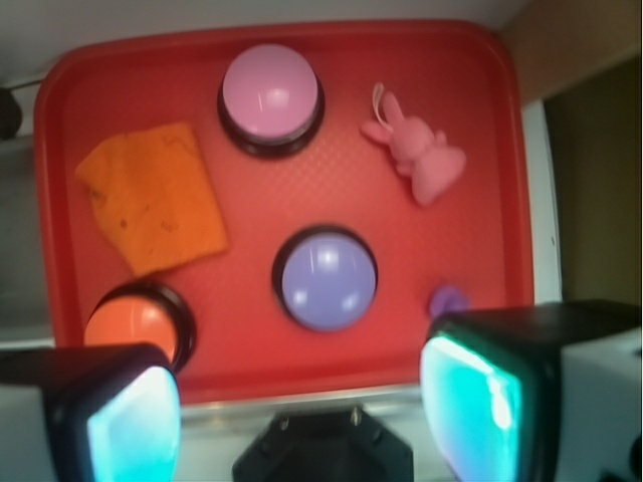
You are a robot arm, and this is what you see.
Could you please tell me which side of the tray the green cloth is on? The cloth is actually orange, and it is on the left side of the tray.
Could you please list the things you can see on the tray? Round buttons, a cloth, a bunny figure and a small purple object.
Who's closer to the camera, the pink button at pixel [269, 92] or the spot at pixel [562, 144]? The pink button at pixel [269, 92].
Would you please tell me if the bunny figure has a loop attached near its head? Yes, it does.
